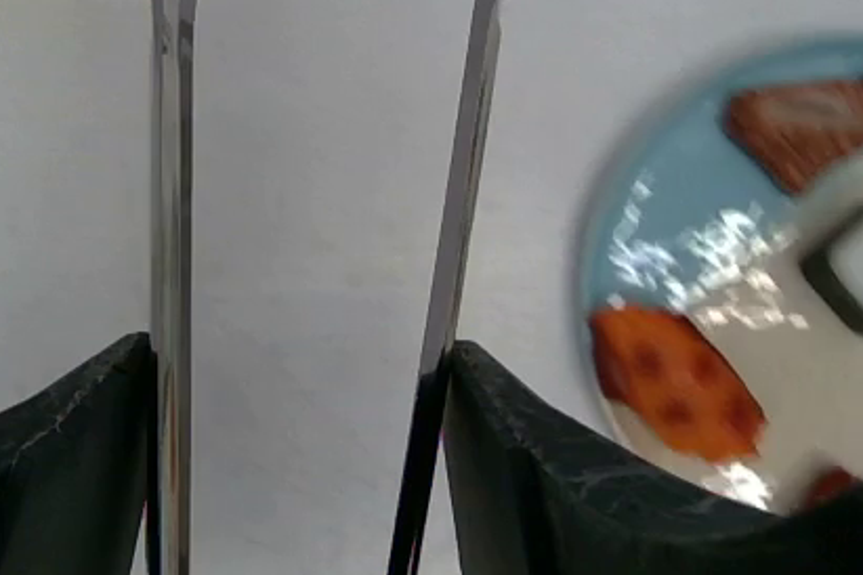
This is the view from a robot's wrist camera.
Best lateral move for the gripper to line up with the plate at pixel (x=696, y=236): right.
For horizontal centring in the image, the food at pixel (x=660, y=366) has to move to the left.
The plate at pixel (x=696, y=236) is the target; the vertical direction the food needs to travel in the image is up.
